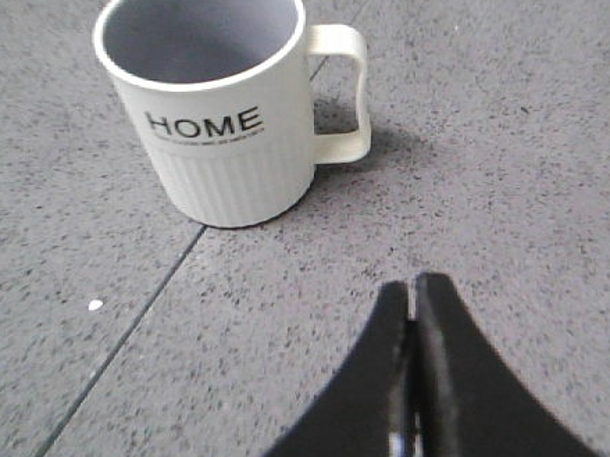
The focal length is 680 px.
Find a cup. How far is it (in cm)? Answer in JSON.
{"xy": [203, 46], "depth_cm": 32.2}
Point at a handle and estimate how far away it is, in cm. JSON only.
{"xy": [330, 39], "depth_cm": 28.6}
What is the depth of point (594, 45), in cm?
42.0
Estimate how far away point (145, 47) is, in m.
0.295
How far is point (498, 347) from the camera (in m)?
0.287
